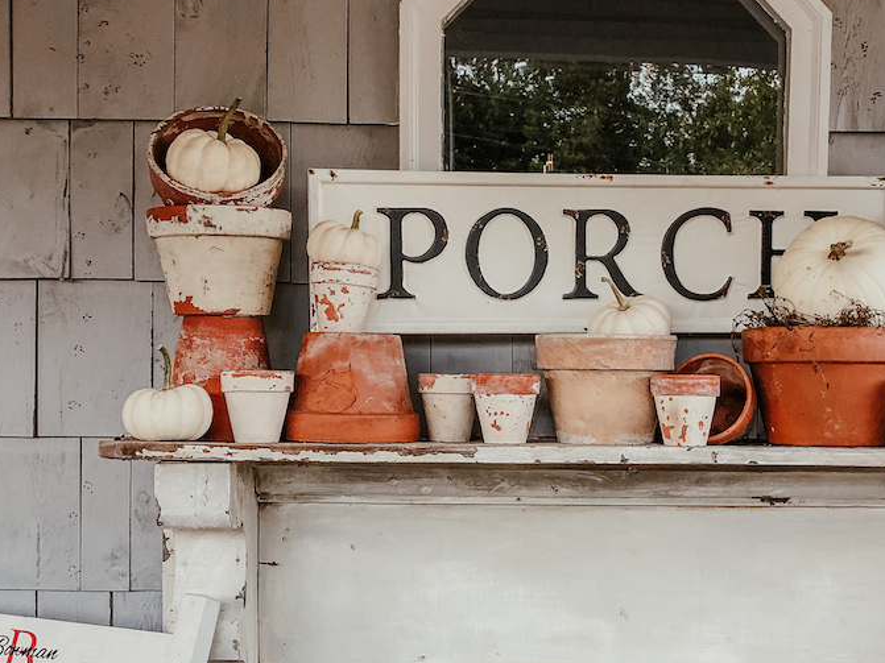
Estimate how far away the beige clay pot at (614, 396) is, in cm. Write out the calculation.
Opposite edges: (537, 366), (674, 366)
Real size ≈ 17.6 cm
Size in the image = 674 − 537 = 137 px
Focal length ≈ 1050 px
Depth = focal length × real size / size in the image = 1050 × 17.6 / 137 = 134.9 cm
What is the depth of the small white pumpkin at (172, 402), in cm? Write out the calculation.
Opposite edges: (163, 346), (163, 440)
Real size ≈ 11.8 cm
Size in the image = 440 − 346 = 94 px
Depth = focal length × real size / size in the image = 1050 × 11.8 / 94 = 131.8 cm
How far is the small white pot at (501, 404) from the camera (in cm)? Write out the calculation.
Opposite edges: (505, 373), (505, 443)
Real size ≈ 8.9 cm
Size in the image = 443 − 373 = 70 px
Depth = focal length × real size / size in the image = 1050 × 8.9 / 70 = 133.5 cm
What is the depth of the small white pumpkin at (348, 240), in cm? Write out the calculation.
Opposite edges: (306, 247), (381, 247)
Real size ≈ 10.1 cm
Size in the image = 381 − 306 = 75 px
Depth = focal length × real size / size in the image = 1050 × 10.1 / 75 = 141.4 cm
